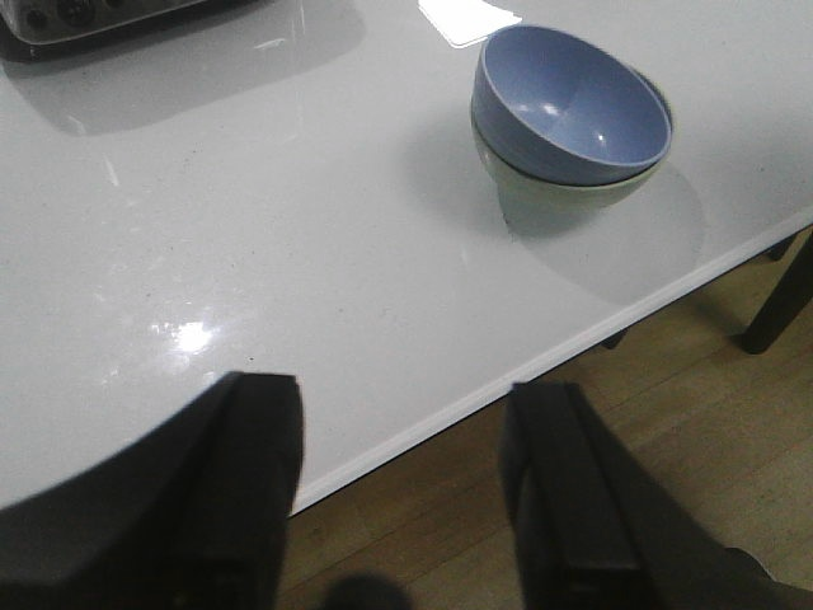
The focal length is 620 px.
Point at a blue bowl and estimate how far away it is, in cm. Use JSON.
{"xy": [560, 108], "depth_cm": 45.8}
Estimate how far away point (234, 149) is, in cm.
47.9
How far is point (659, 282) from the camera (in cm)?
40.8
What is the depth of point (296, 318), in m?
0.398
